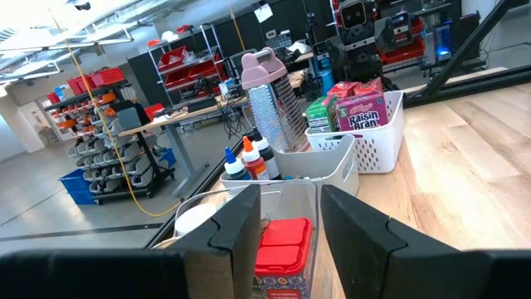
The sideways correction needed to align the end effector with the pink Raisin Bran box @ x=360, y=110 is 5.5 in to the right.
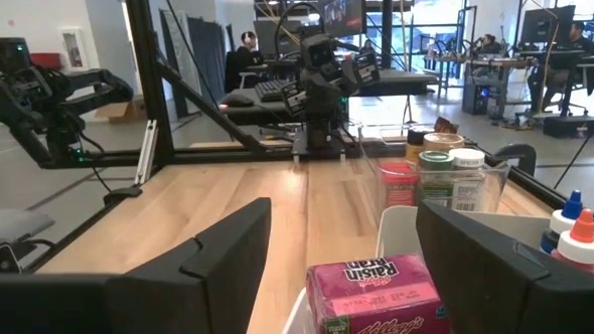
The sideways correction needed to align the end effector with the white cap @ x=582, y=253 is 7.6 in to the right.
